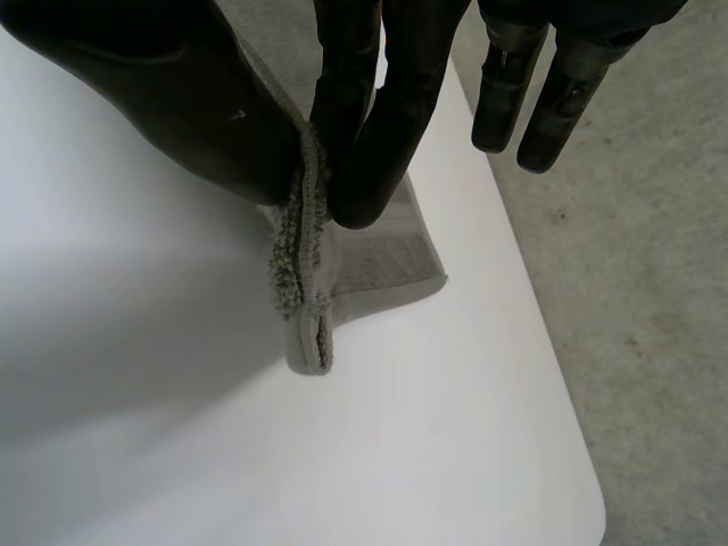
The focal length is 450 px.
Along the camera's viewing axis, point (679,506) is 23.5 in out.
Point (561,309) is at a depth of 26.7 in.
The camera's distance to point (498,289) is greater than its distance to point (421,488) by 9.4 in.
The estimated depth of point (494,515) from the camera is 17.4 in.
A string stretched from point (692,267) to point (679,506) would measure 12.7 in.
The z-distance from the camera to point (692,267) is 22.5 in.
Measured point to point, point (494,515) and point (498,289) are 11.2 in apart.
